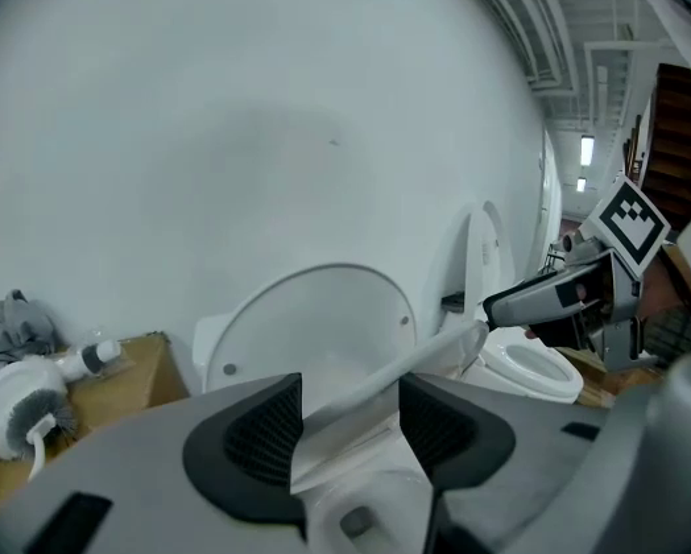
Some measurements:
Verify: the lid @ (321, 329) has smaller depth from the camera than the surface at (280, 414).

no

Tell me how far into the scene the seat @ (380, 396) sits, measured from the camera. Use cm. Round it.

9 centimetres

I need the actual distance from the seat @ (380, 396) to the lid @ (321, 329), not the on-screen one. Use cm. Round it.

16 centimetres

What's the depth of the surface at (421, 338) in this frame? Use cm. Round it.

84 centimetres

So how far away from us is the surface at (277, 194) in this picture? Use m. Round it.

0.38 metres

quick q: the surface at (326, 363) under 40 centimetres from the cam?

yes

